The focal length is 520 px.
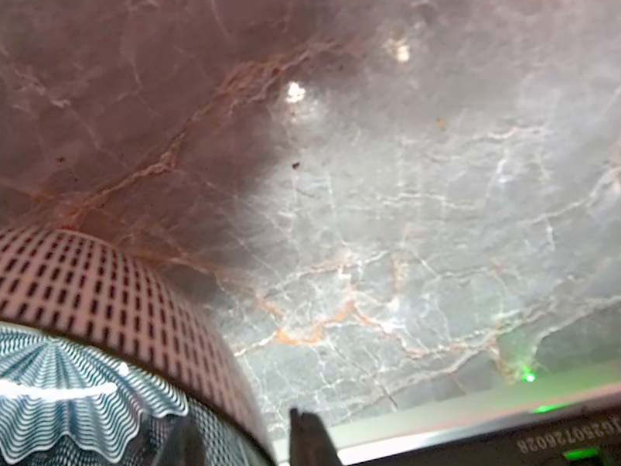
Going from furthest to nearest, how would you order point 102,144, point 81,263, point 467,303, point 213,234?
point 467,303, point 213,234, point 102,144, point 81,263

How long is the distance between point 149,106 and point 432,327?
10.7 cm

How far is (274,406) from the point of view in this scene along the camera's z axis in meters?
0.18

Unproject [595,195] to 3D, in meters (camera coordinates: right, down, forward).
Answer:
(0.074, -0.011, 0.150)

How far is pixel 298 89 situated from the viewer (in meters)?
0.12

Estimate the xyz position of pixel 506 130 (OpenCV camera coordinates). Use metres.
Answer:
(0.047, -0.024, 0.134)

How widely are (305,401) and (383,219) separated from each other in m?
0.07

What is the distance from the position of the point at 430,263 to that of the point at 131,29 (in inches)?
3.94

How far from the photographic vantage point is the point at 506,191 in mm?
145

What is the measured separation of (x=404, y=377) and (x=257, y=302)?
0.06 meters

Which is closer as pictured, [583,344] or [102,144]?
[102,144]

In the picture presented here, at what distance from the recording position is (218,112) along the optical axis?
4.65 inches

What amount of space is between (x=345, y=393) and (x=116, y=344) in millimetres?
120

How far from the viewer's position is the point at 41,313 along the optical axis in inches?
2.87

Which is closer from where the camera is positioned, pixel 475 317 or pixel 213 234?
pixel 213 234

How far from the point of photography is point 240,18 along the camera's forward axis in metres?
0.11

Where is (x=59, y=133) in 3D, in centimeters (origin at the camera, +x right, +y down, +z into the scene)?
(-6.0, -2.2, 11.4)

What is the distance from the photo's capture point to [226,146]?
4.87 inches

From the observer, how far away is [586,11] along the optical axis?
0.12m

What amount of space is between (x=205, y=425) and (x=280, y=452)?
9.3 centimetres

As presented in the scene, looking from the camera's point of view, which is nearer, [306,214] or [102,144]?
[102,144]

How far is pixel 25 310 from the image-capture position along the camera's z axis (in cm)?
7.2

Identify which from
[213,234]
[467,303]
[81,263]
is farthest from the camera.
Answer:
[467,303]
